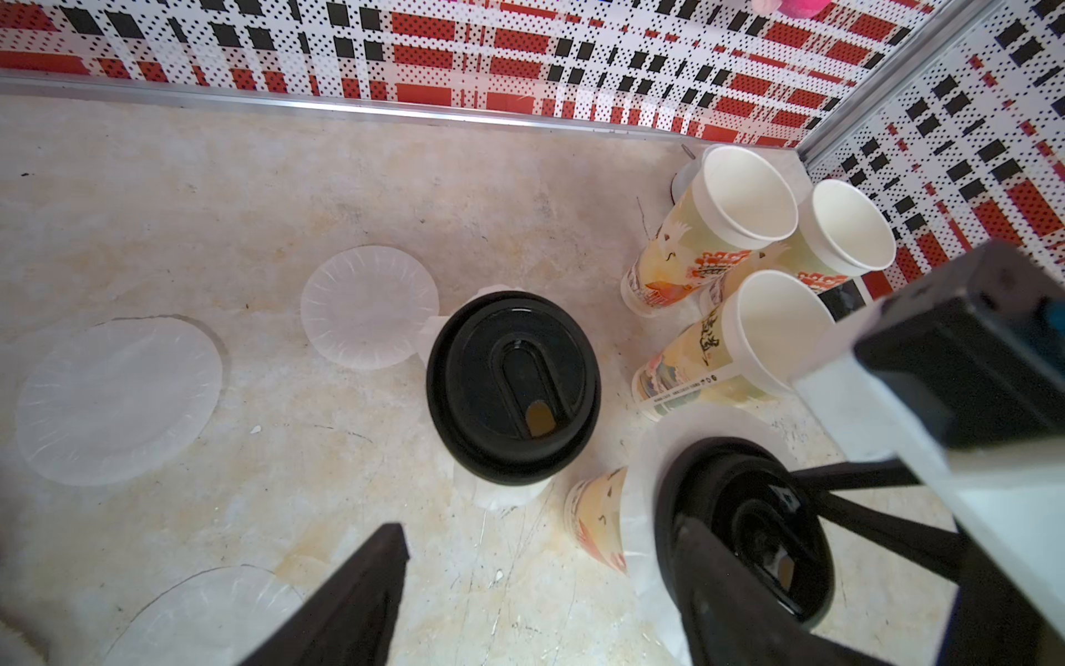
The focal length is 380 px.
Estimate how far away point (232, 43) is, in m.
0.392
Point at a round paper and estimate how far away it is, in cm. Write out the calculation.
Position in the image: (368, 303)
Opposite edges: (334, 361), (400, 250)
Size in the image = sqrt((400 - 334)**2 + (361 - 250)**2) = 129 px
Actual size ~ 11.6 cm
Depth = focal length * actual size / size in the image = 380 * 11.6 / 129 = 34.2 cm
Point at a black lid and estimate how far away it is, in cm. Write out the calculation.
Position in the image: (512, 373)
Opposite edges: (468, 303), (559, 470)
Size in the image = sqrt((559 - 468)**2 + (470 - 303)**2) = 190 px
Actual size ~ 8.6 cm
Depth = focal length * actual size / size in the image = 380 * 8.6 / 190 = 17.2 cm
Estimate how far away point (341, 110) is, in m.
0.450
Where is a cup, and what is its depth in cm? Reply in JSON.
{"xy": [682, 262], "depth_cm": 34.0}
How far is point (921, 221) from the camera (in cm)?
57.4
